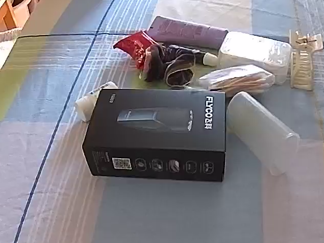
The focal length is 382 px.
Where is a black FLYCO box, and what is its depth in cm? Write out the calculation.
Pixel: (156, 135)
Opposite edges: (87, 130), (225, 137)
Apparent span = √((225 - 87)² + (137 - 130)²) = 138 px
True span ≈ 12.6 cm
Depth = focal length × true span / apparent span = 382 × 12.6 / 138 = 34.9 cm
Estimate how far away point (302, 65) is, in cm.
42.8
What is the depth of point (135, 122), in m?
0.343
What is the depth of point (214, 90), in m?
0.381
